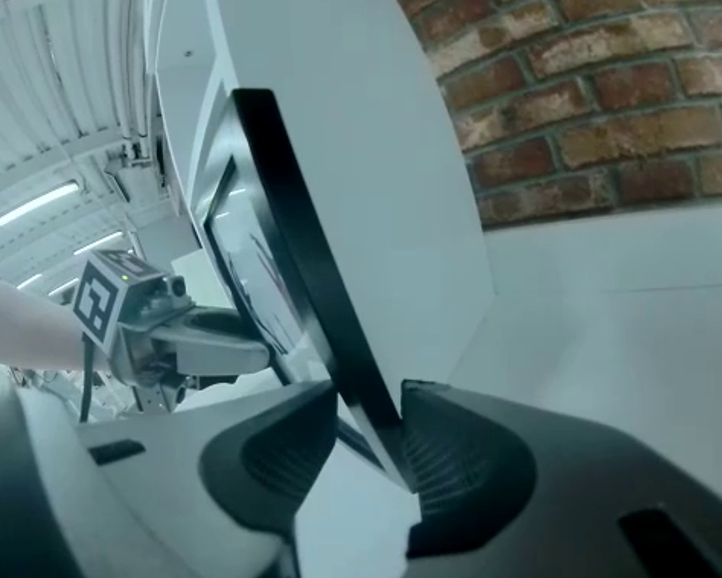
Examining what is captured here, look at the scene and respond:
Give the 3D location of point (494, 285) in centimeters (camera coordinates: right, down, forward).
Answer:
(16.9, -0.2, 26.7)

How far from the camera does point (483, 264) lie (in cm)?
24.5

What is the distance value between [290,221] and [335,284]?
0.094ft

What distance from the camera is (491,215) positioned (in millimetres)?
311

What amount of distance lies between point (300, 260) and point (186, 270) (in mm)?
1638

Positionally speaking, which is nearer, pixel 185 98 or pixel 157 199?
pixel 185 98

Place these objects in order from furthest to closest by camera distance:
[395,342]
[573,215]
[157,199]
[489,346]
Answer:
1. [157,199]
2. [573,215]
3. [489,346]
4. [395,342]

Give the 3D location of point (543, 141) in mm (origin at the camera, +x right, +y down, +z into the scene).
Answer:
(236, -187, 213)

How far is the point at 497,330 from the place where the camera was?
0.697 feet

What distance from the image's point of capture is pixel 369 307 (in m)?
0.127

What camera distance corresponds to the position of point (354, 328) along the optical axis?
0.297ft

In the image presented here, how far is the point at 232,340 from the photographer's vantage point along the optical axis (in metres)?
0.170

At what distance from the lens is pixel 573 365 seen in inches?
5.40

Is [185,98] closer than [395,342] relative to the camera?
No

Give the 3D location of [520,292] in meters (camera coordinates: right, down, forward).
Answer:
(0.195, 0.006, 0.249)

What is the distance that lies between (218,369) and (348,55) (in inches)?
9.65

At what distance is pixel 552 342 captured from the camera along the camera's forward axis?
167mm

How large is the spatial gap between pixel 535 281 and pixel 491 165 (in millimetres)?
175

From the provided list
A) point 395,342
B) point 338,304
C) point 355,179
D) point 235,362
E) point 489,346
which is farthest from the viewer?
point 489,346

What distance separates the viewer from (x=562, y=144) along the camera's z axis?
199 millimetres

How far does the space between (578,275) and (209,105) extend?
14.44 inches

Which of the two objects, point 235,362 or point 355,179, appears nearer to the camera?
point 355,179

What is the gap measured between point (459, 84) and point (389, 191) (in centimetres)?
28.3
